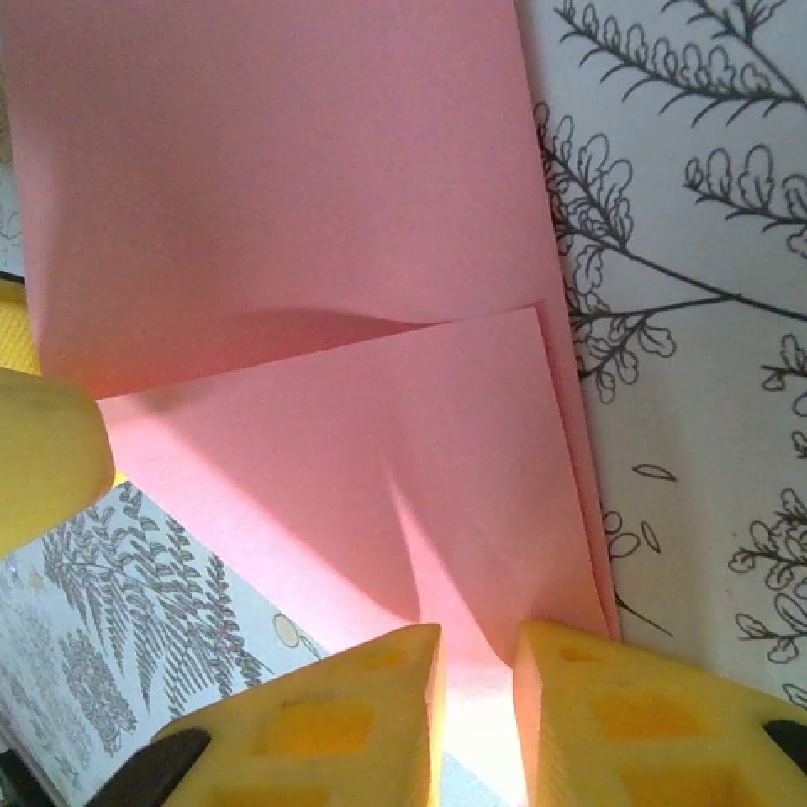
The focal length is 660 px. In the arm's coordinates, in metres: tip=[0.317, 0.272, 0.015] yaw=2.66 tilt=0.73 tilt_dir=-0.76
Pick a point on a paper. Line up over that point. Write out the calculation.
Paper: at (273, 180)
Going straight down, the gripper lands at: (492, 648)
Error right in the picture ≈ -0.039 m
Error up in the picture ≈ 0.066 m
Picture right, in the arm's axes = (cos(yaw), sin(yaw)) = (cos(2.66), sin(2.66)) = (-0.886, 0.463)
Picture up, in the arm's axes = (-sin(yaw), cos(yaw)) = (-0.463, -0.886)
Move = error right * picture right + error up * picture up = -0.039 * (-0.886, 0.463) + 0.066 * (-0.463, -0.886) = (0.004, -0.077) m
New position = tip + move = (0.317, 0.272) + (0.004, -0.077) = (0.321, 0.195) m
Distance to move = sqrt(0.004^2 + (-0.077)^2) = 0.077 m
Lined up before the move (within 0.02 m)? 0.077 >= 0.02, so no
